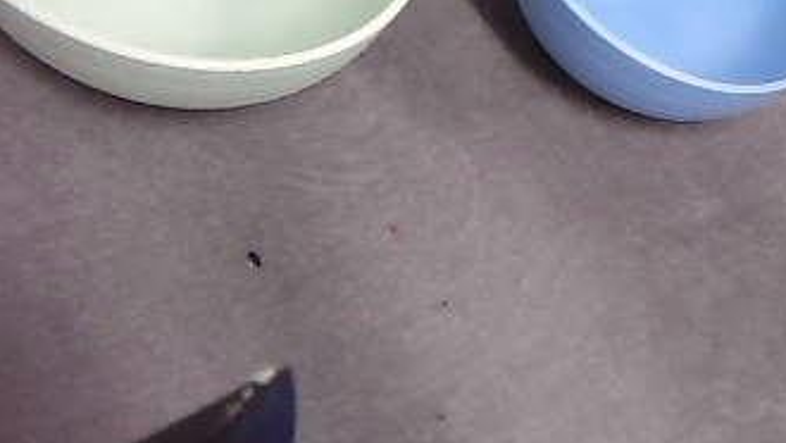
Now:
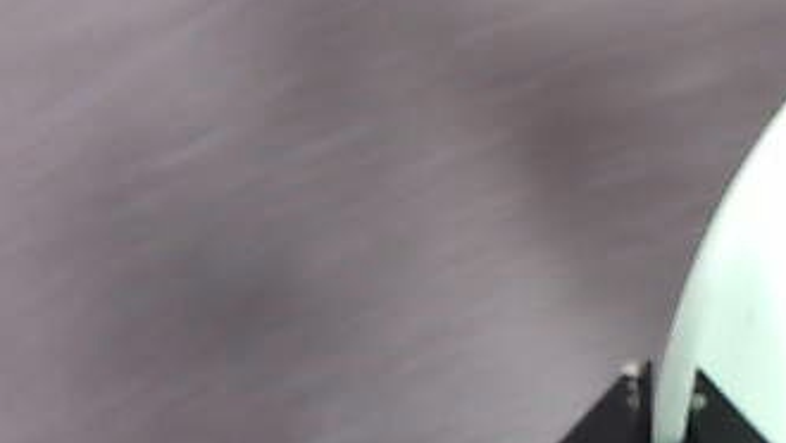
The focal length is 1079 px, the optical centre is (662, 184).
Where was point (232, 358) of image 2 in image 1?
out of view
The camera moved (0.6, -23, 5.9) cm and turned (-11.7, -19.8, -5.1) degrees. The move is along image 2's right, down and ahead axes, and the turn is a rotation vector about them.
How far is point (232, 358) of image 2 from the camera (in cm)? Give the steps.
In image 1: out of view, so can't triangulate
Estimated depth ~ 30.2 cm
